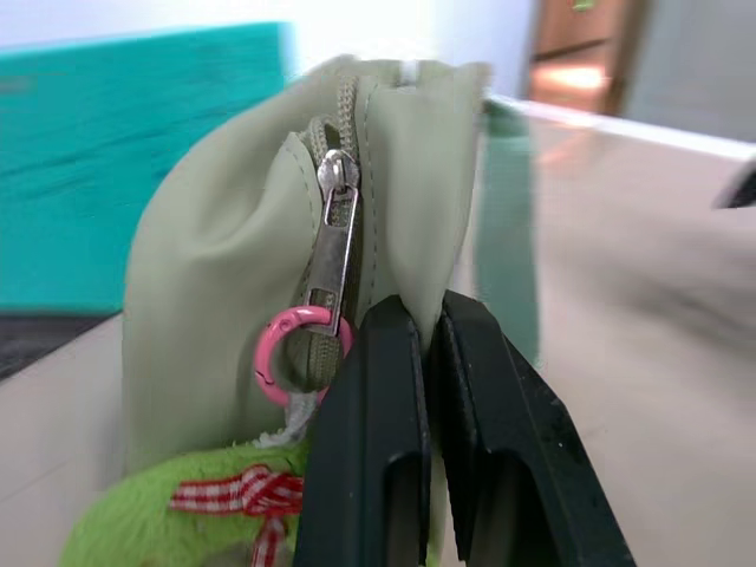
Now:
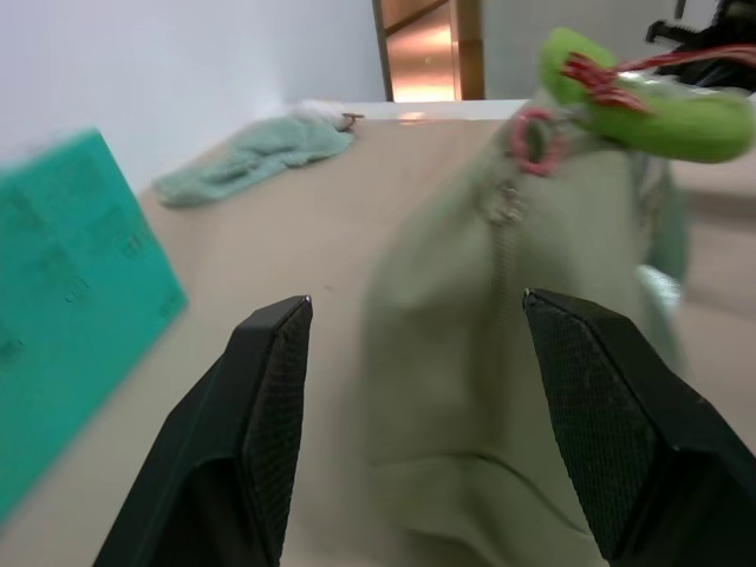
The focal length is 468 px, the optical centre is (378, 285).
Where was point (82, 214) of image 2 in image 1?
[244, 84]
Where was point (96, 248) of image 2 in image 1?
hidden
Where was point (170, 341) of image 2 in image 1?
hidden
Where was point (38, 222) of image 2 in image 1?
[212, 76]
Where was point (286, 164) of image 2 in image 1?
hidden
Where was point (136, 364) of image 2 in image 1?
hidden
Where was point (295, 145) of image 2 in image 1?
hidden
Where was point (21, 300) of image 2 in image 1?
[180, 134]
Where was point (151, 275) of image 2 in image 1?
hidden
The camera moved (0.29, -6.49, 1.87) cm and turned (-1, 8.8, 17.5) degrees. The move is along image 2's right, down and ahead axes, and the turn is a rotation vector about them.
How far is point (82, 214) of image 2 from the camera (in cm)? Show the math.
Match in image 1: (244, 84)
Lens distortion: small
With the camera's turn undone = (244, 84) rotated by (1, -8.8, -17.5) degrees = (100, 125)
Parallax in y = 125 - 214 = -89 px
Pixels from centre = 125 - 285 = -160 px
Depth = (focal length * move down - pixels from centre * move ahead) / parallax = (468 * (-6.49) - (-160) * 1.87) / (-89) = (-3037.32 - (-299.2)) / (-89) = -2738.12 / (-89) = 30.8 cm
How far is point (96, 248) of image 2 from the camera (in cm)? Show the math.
Match in image 1: hidden, so can't triangulate
Depth ~ 31.3 cm
